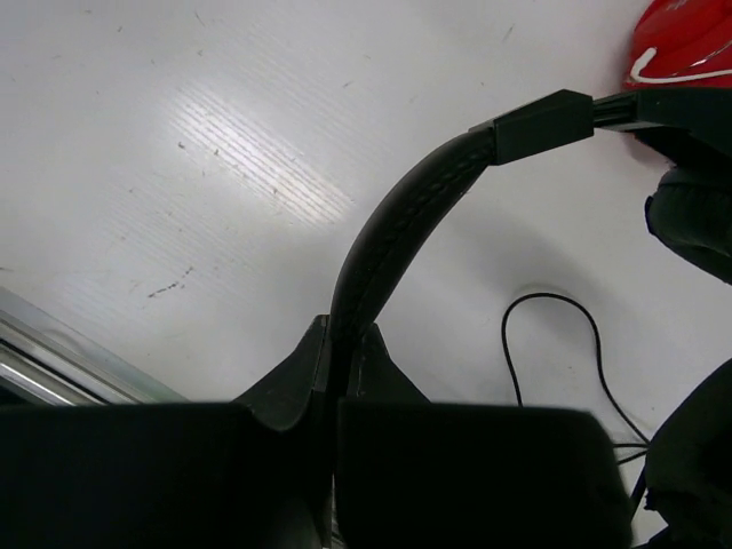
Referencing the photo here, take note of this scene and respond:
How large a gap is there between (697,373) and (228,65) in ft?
1.536

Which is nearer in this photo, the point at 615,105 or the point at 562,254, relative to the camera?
the point at 615,105

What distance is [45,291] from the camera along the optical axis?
0.331 meters

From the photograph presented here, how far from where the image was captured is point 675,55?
11.89 inches

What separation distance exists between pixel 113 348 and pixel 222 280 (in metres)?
0.097

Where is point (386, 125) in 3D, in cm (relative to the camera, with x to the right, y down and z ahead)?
(1.5, -11.8, 34.6)

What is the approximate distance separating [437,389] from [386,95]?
23.7 centimetres

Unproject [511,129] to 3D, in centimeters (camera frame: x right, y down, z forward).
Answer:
(3.4, -3.4, 10.3)

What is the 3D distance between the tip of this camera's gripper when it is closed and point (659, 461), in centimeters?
12.0

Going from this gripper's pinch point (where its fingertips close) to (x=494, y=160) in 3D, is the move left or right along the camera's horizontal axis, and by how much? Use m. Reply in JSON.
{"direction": "right", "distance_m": 0.037}

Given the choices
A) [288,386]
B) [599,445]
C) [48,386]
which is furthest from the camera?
[48,386]

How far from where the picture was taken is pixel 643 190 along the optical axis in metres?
0.373

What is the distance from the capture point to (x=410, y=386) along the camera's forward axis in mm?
90

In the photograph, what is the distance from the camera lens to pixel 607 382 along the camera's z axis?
38.6cm

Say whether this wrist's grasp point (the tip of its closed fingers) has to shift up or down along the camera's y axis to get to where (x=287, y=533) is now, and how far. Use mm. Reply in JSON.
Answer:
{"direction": "down", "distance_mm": 21}

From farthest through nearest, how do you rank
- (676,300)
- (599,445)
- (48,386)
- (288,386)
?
(676,300) → (48,386) → (288,386) → (599,445)

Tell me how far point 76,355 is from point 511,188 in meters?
0.365

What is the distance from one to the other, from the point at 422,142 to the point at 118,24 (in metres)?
0.236

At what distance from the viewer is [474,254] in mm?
363

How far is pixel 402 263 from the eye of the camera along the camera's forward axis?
0.111 m

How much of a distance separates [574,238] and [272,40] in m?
0.284

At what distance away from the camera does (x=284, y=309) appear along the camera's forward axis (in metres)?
0.351

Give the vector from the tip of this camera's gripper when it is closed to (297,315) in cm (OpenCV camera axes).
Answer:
(-4.7, 1.2, 20.3)

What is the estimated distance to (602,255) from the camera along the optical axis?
1.230ft

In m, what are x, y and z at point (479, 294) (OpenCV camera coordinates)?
(0.093, 0.013, 0.367)

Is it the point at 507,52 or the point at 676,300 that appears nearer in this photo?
the point at 507,52

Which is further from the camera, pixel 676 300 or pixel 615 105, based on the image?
pixel 676 300
